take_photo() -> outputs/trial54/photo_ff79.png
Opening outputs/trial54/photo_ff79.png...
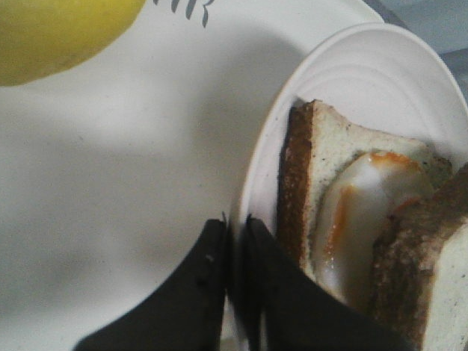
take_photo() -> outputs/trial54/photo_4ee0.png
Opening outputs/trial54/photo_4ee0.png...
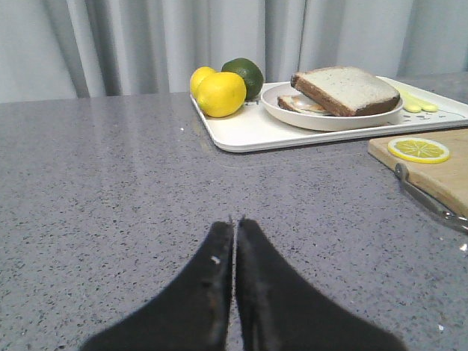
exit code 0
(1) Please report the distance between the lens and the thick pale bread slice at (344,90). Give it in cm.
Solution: 48.8 centimetres.
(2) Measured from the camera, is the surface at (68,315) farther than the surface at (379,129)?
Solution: No.
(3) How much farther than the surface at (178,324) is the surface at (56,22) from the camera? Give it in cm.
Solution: 55.1 centimetres.
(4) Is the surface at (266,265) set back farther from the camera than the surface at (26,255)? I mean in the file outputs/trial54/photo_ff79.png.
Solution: No.
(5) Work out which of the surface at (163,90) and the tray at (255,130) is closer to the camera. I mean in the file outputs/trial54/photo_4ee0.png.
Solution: The tray at (255,130).
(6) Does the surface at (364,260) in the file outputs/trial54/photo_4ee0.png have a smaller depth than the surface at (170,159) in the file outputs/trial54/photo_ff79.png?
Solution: No.
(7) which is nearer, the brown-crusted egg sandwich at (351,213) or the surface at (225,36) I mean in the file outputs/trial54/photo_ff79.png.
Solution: The brown-crusted egg sandwich at (351,213).
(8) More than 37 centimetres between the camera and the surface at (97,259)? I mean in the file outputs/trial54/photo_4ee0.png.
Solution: No.
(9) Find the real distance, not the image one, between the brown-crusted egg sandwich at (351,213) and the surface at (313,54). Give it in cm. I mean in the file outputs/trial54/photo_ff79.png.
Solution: 7.1 centimetres.
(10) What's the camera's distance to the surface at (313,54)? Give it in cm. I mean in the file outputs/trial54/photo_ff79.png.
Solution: 14.1 centimetres.
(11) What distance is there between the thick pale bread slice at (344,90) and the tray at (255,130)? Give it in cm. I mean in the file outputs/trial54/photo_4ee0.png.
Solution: 13.1 centimetres.
